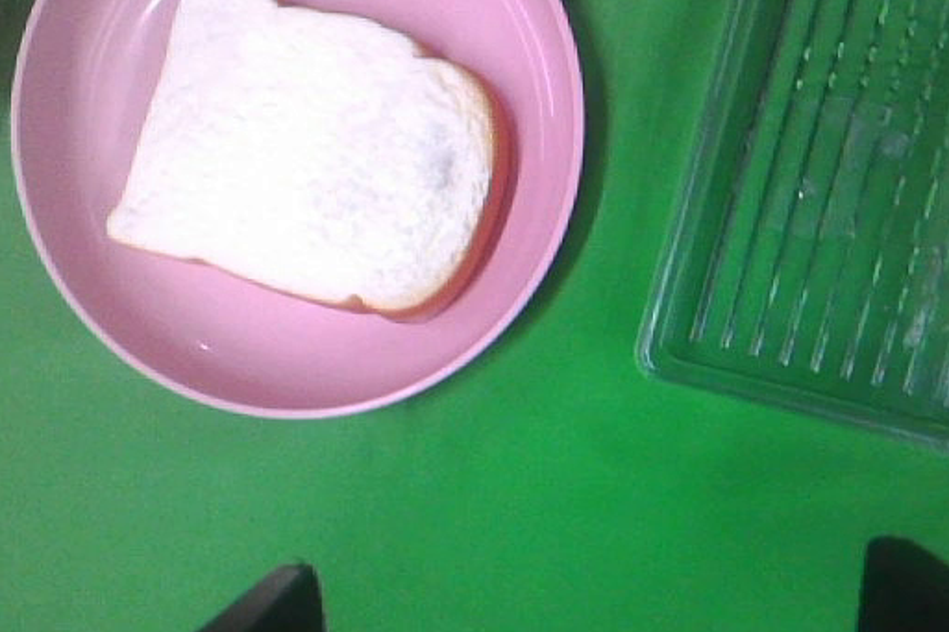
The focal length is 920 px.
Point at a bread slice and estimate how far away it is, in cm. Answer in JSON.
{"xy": [320, 161], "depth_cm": 33.6}
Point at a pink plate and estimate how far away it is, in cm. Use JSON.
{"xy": [226, 342], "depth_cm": 35.3}
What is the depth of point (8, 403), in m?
0.376
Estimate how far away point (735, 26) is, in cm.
33.4
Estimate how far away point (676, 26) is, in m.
0.337
